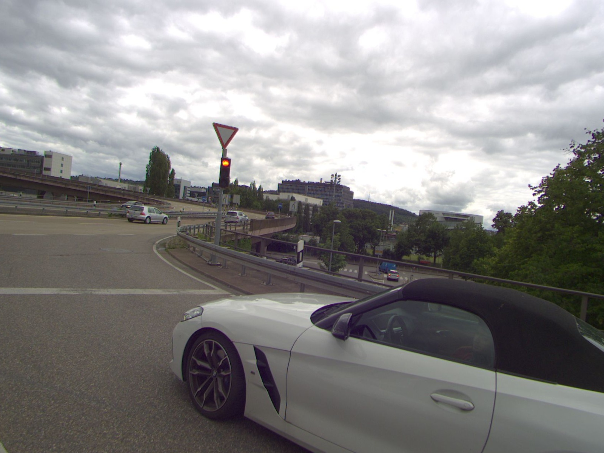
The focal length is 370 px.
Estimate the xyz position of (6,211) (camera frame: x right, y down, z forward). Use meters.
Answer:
(-19.19, -0.91, 25.46)

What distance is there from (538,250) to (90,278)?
22027mm

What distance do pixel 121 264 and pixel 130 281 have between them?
8.25 feet

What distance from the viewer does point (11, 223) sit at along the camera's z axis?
19.6m

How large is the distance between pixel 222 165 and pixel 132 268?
3.93 meters

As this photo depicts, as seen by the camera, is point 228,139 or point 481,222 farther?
point 481,222

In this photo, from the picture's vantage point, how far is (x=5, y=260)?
8.60m

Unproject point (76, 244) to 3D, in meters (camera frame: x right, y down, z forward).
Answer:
(-8.02, 0.64, 13.75)

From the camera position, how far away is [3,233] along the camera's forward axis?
14.3 m

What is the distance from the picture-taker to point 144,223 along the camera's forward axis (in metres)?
31.1

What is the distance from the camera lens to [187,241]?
47.2 ft

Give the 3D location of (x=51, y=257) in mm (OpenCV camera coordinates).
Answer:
(-6487, 774, 10044)

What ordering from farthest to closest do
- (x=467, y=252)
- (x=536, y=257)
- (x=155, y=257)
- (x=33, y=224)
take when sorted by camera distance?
1. (x=467, y=252)
2. (x=33, y=224)
3. (x=536, y=257)
4. (x=155, y=257)

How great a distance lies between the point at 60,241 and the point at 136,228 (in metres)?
12.6

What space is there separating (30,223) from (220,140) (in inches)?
587

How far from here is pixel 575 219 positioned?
588 inches

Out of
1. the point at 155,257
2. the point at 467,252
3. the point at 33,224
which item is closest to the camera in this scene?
the point at 155,257

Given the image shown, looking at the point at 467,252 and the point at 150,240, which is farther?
the point at 467,252

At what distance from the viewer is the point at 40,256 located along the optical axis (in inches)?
392

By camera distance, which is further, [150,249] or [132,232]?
[132,232]

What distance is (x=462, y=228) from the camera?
6050 cm

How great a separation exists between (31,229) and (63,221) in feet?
27.5

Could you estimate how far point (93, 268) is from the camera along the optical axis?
9.29 meters
